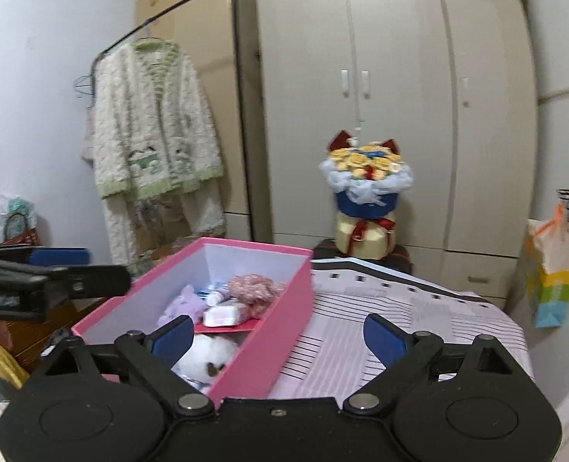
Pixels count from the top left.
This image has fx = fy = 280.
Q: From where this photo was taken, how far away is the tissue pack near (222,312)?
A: 32.2 cm from the camera.
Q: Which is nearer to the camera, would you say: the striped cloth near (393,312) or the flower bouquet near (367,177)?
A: It's the striped cloth.
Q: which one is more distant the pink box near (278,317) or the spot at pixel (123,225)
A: The spot at pixel (123,225) is the more distant one.
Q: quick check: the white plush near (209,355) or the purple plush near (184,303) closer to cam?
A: The white plush is closest.
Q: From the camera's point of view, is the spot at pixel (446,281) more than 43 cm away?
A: yes
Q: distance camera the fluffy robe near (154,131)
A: About 98.0 cm.
